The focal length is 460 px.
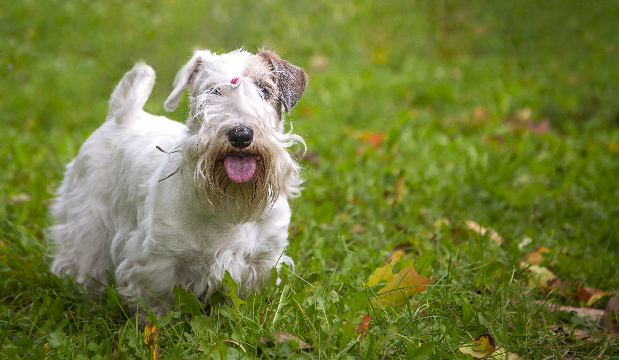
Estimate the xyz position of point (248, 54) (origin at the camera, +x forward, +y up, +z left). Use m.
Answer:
(2.48, 0.68, 0.33)

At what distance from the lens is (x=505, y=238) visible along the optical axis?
358cm

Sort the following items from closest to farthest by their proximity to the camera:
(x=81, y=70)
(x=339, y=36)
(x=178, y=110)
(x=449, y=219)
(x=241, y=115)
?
(x=241, y=115), (x=178, y=110), (x=449, y=219), (x=81, y=70), (x=339, y=36)

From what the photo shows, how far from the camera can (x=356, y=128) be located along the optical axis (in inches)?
244

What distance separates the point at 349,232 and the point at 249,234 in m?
1.22

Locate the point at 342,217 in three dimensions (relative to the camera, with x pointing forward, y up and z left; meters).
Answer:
(3.89, -0.32, -0.29)

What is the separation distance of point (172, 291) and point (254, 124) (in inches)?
41.6

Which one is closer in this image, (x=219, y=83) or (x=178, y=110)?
(x=219, y=83)

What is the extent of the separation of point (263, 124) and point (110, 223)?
4.86 feet

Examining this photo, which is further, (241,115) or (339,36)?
(339,36)

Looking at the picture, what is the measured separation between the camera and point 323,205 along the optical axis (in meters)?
3.69

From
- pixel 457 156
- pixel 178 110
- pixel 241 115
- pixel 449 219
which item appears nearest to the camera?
pixel 241 115

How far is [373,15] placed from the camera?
32.0 ft

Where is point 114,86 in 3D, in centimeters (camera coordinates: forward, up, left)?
(673, 139, 289)

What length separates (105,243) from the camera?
3.09 metres

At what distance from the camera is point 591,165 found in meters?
4.99

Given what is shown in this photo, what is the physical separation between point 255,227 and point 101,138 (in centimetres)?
138

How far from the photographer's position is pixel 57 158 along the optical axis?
4789 millimetres

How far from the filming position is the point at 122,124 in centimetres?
312

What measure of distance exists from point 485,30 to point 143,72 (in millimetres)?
9107

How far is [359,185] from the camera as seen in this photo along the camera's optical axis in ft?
14.4

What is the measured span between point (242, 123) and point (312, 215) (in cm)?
179

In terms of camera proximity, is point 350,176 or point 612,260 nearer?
point 612,260
